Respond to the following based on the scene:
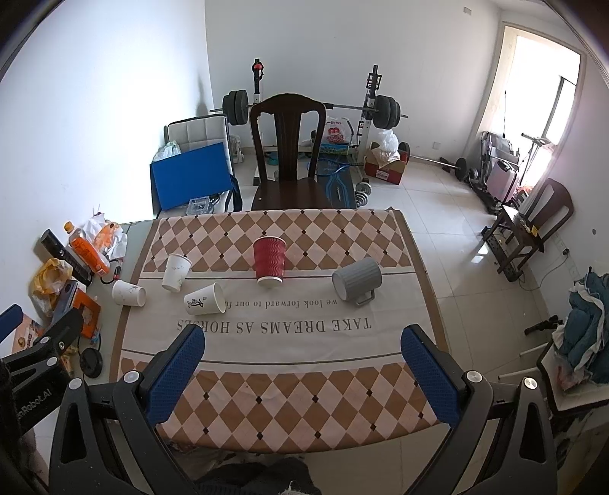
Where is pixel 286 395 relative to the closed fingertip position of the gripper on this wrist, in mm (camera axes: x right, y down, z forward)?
(-37, 262, 324)

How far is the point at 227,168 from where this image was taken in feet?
4.095

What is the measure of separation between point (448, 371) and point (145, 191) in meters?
1.408

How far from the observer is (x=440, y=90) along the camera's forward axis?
171.8cm

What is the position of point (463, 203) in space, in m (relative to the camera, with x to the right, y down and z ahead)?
(1.764, -0.612, 2.086)

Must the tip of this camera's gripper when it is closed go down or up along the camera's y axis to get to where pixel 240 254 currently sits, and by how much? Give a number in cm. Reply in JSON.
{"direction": "up", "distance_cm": 4.8}

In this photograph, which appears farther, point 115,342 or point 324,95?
point 324,95

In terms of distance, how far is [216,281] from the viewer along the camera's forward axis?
0.618 metres

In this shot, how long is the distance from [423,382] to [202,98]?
7.804 feet

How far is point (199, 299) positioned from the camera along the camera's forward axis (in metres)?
0.516

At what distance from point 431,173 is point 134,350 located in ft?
10.005

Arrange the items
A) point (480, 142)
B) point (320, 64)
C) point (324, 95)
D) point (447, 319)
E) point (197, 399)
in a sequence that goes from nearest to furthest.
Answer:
point (197, 399), point (447, 319), point (320, 64), point (324, 95), point (480, 142)

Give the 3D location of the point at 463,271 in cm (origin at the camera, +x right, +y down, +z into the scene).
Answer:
(128.7, 9.9, 155.1)

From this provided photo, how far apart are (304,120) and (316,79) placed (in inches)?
18.15

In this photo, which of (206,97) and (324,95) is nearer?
(206,97)

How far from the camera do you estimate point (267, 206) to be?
4.247ft

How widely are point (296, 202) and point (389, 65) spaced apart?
1.823 meters

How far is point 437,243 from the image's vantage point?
1707 mm

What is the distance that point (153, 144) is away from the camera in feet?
3.459

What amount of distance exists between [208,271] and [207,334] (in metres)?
0.187

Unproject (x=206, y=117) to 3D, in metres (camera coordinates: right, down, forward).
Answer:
(-0.576, -0.849, 1.144)

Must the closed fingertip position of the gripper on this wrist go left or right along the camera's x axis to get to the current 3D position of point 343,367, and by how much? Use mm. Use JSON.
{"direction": "right", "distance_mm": 94}

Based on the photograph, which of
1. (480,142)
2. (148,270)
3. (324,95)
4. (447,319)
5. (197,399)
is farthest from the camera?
(480,142)

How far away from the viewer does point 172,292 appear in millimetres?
588

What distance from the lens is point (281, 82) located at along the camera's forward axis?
5.902 feet

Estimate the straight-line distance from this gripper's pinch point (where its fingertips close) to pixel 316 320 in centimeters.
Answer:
45.1
